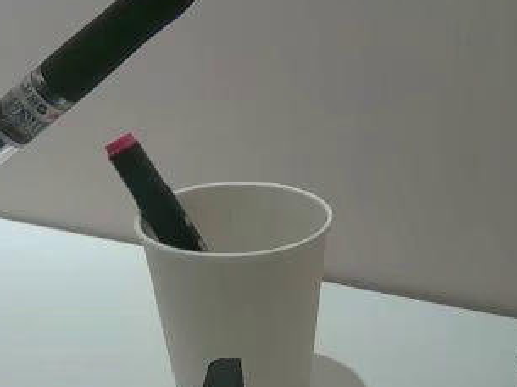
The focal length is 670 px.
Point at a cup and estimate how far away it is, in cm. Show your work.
Position in the image: (241, 299)
Edges: (156, 303), (314, 324)
Size in pixels = √((314 − 156)² + (324 − 303)²) = 159 px
True size ≈ 7.2 cm
Depth = focal length × true size / size in pixels = 670 × 7.2 / 159 = 30.3 cm
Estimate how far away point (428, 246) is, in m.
0.46
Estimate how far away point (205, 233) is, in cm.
33.9
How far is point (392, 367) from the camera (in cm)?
39.5
